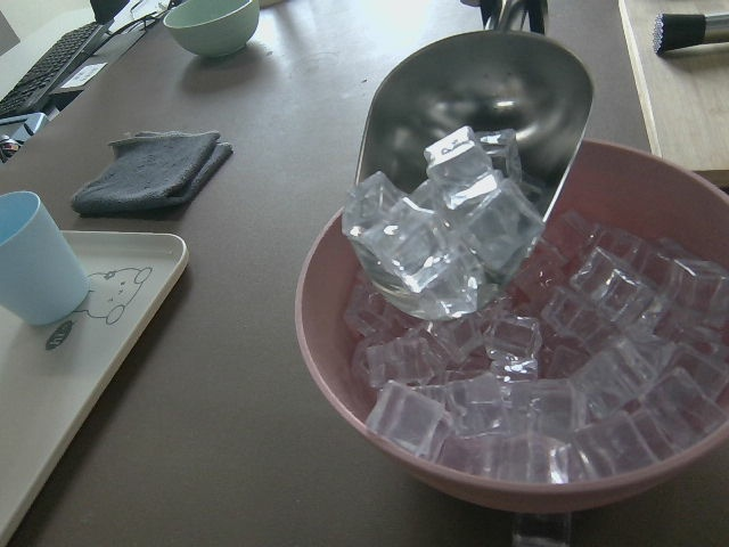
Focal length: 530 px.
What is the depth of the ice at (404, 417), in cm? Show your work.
True span ≈ 3.0 cm
Edges: (376, 403), (445, 438)
Apparent span = √((445 − 376)² + (438 − 403)²) = 77 px
Distance from the camera = focal length × true span ÷ apparent span = 530 × 3.0 ÷ 77 = 20.6 cm
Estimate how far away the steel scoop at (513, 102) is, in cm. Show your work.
True span ≈ 9.4 cm
Edges: (385, 79), (587, 116)
Apparent span = √((587 − 385)² + (116 − 79)²) = 205 px
Distance from the camera = focal length × true span ÷ apparent span = 530 × 9.4 ÷ 205 = 24.3 cm
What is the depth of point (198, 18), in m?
0.782
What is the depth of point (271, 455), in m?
0.302
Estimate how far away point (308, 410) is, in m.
0.316
